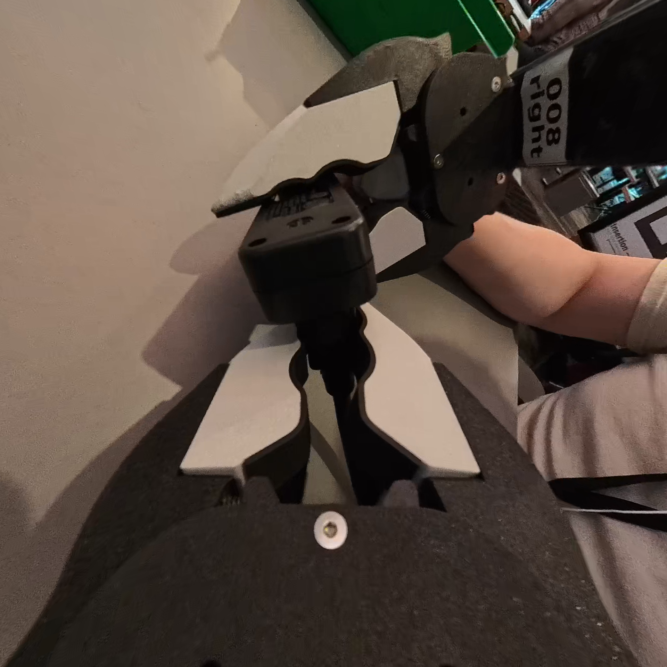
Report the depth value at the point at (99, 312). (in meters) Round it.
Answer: About 0.13 meters
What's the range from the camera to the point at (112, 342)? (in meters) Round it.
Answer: About 0.13 meters
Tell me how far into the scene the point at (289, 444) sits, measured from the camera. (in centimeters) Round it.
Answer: About 7 centimeters
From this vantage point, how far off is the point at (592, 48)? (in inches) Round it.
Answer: About 4 inches
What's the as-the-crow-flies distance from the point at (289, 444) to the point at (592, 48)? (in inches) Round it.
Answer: About 6 inches
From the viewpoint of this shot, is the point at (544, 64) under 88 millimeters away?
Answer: No
